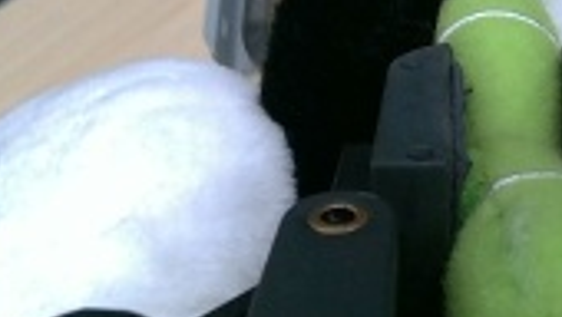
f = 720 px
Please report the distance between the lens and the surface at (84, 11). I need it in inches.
20.7 inches.
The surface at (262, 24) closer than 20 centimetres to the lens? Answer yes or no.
No.
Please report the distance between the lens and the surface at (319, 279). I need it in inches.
2.6 inches.
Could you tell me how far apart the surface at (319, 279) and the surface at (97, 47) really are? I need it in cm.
46.1 centimetres.
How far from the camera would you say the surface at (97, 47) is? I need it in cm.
50.2 centimetres.
